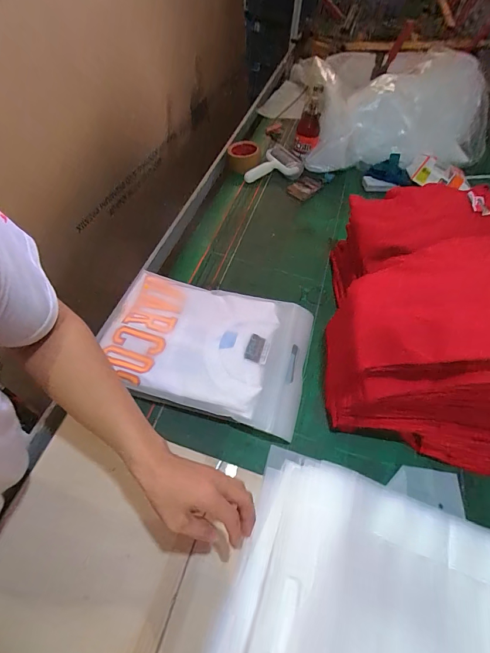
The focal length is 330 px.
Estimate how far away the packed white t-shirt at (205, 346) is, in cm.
58.0
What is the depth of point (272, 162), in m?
0.951
